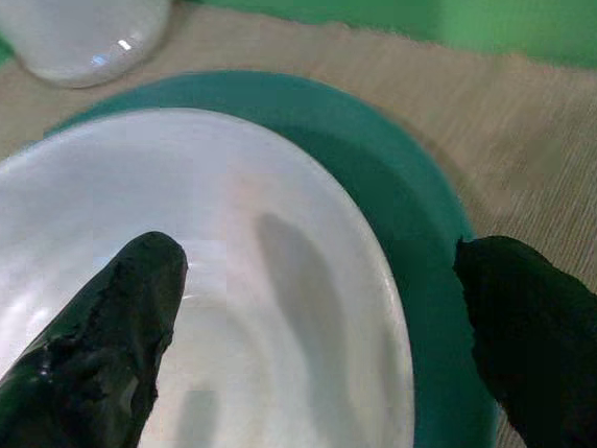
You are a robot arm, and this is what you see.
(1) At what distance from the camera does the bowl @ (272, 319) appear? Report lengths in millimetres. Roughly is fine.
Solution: roughly 133 mm
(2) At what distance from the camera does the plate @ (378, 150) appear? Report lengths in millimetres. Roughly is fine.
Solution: roughly 158 mm
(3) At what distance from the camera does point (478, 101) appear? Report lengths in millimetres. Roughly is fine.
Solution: roughly 165 mm
